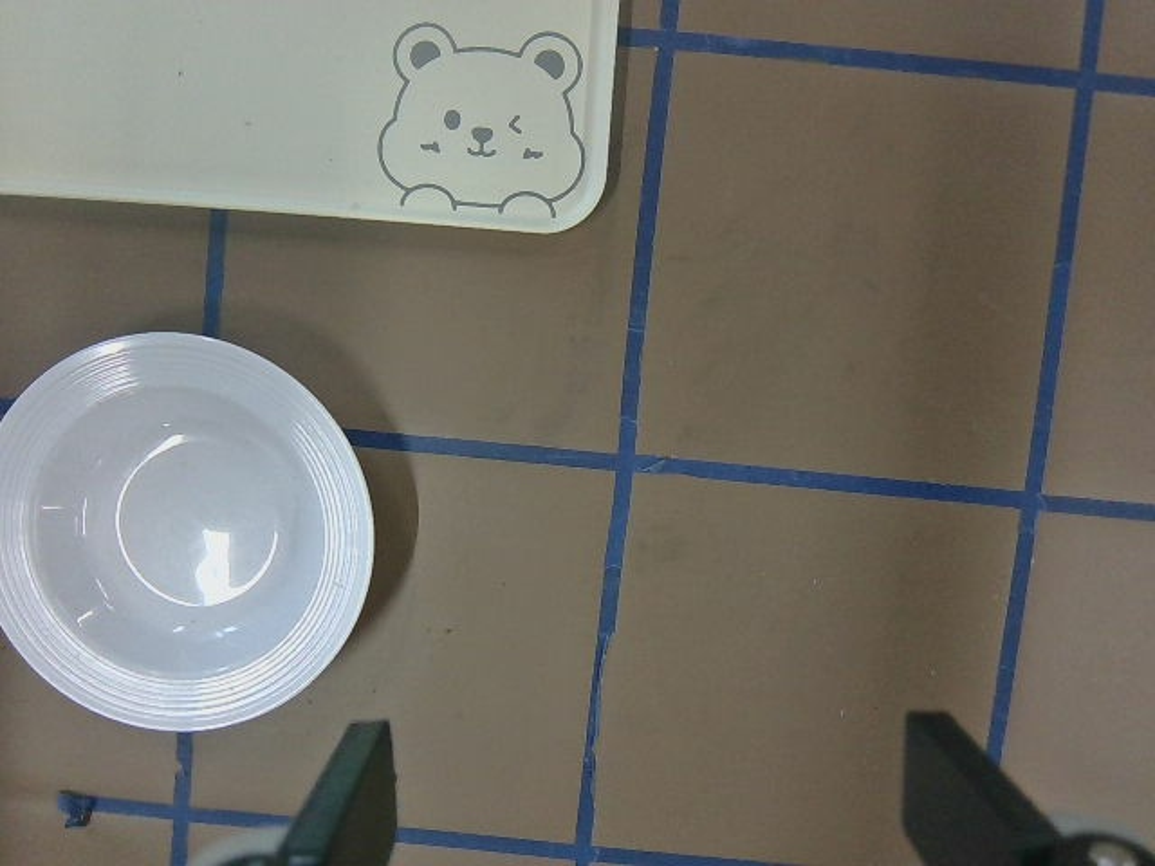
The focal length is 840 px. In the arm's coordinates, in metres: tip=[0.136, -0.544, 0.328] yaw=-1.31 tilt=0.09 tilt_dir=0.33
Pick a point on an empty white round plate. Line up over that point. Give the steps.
Empty white round plate: at (177, 529)
Where the gripper would land: (608, 521)
Error right in the picture ≈ -0.251 m
Error up in the picture ≈ 0.001 m
Picture right, in the arm's axes = (cos(yaw), sin(yaw)) = (cos(-1.31), sin(-1.31)) = (0.258, -0.966)
Picture up, in the arm's axes = (-sin(yaw), cos(yaw)) = (0.966, 0.258)
Move = error right × picture right + error up × picture up = -0.251 × (0.258, -0.966) + 0.001 × (0.966, 0.258) = (-0.064, 0.243) m
Goal = tip + move = (0.136, -0.544) + (-0.064, 0.243) = (0.072, -0.301) m
Distance to move = √((-0.064)² + 0.243²) = 0.251 m
Already lined up (within 0.02 m)? 0.251 ≥ 0.02, so no
